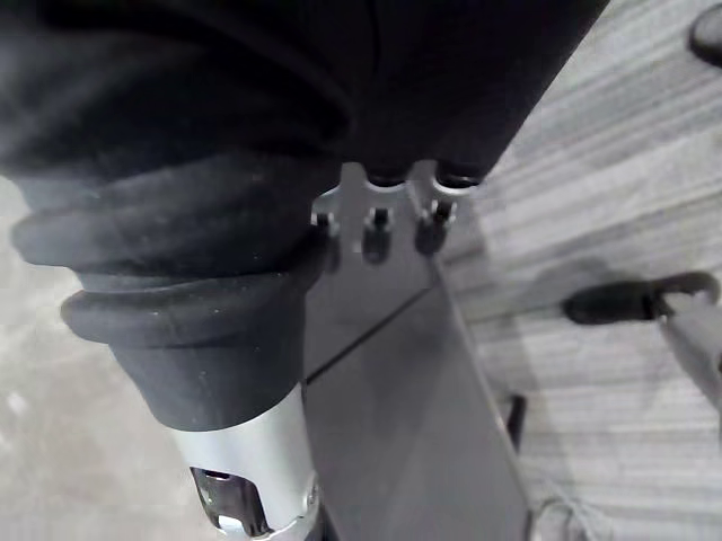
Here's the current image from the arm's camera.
(1) Estimate the distance from the camera to the surface at (289, 123). Round it. Use a full sentence.
Solution: Along the camera's viewing axis, the surface at (289, 123) is 2 in out.
(2) Are the camera and the surface at (205, 250) less than 1 in apart?
Solution: no
(3) The surface at (649, 269) farther than the surface at (653, 28) by? Round it. Use a full sentence.
Solution: The front-to-back separation from the surface at (653, 28) back to the surface at (649, 269) is 3 in.
(4) The surface at (643, 377) and the surface at (421, 92): which is further from the camera? Use a full sentence.
Solution: In this photo, of the surface at (643, 377) and the surface at (421, 92), the more distant one is the surface at (643, 377).
(5) how far away is the surface at (412, 102) from the camera in this shot
Round it. Use a full sentence.
Solution: The image puts the surface at (412, 102) at a depth of 3 in.
